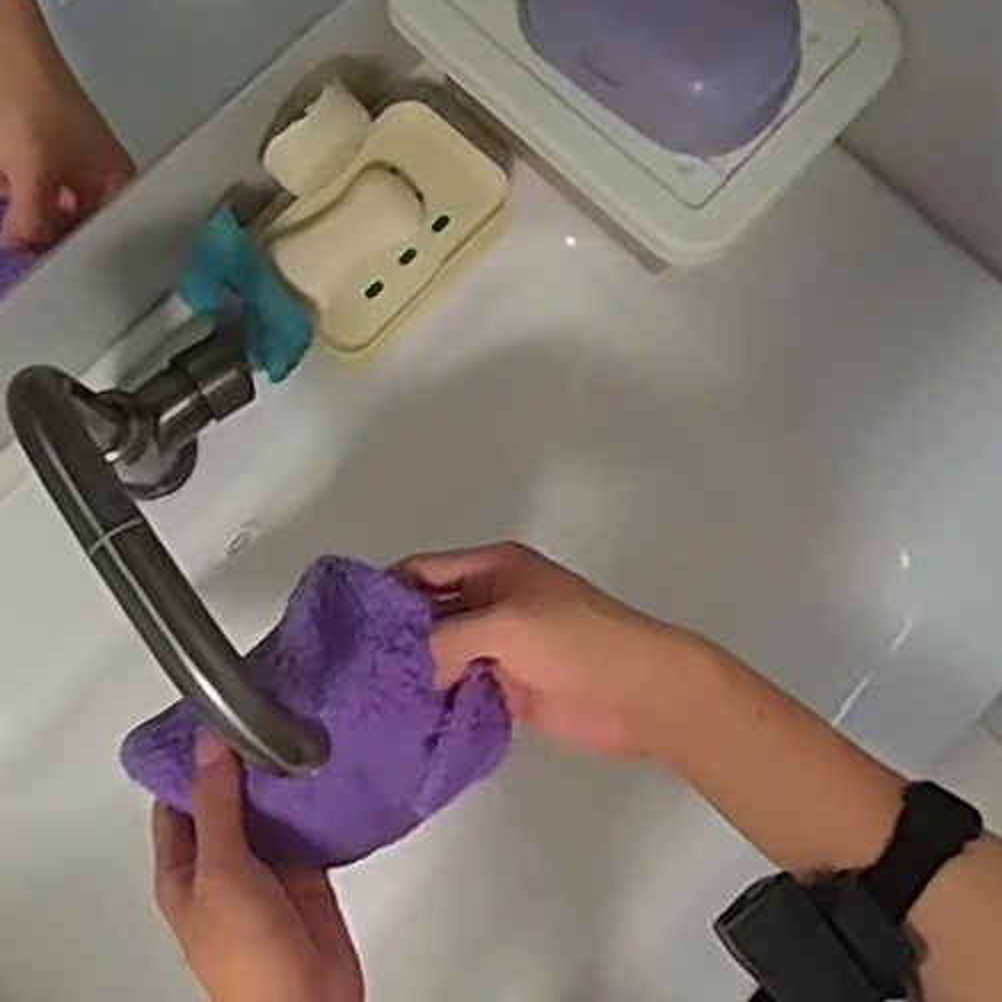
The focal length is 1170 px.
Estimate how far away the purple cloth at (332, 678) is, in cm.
51.3
